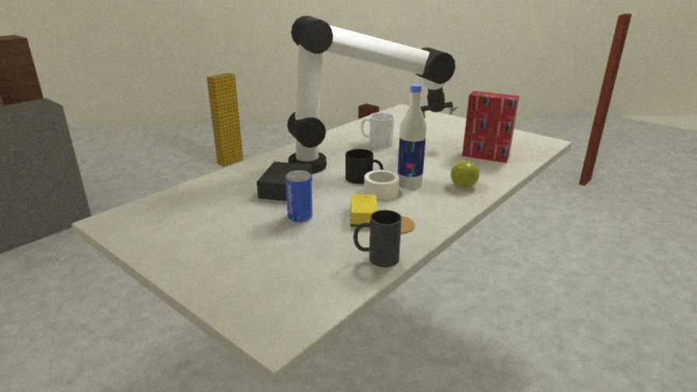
the mug located at 382,238 distance from lens: 1.06 meters
pixel 213,313 depth estimate: 0.95 meters
pixel 120,364 or pixel 299,154 farther away: pixel 120,364
